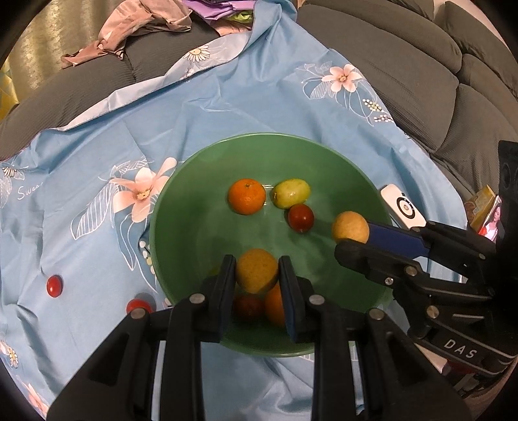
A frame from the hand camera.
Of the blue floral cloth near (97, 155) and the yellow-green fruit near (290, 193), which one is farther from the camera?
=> Seen from the camera, of the yellow-green fruit near (290, 193) and the blue floral cloth near (97, 155) the further one is the blue floral cloth.
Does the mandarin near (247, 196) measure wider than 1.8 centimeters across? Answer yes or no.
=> yes
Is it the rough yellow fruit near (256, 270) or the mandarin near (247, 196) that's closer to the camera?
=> The rough yellow fruit near (256, 270) and the mandarin near (247, 196) differ in depth, and the closer of them is the rough yellow fruit.
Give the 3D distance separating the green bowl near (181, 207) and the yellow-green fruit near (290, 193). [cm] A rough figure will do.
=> The direct distance between the green bowl near (181, 207) and the yellow-green fruit near (290, 193) works out to 12 centimeters.
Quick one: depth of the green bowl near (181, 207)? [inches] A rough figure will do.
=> In camera coordinates, the green bowl near (181, 207) has a depth of 7 inches.
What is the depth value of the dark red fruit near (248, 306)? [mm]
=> The dark red fruit near (248, 306) appears at a camera distance of 154 millimeters.
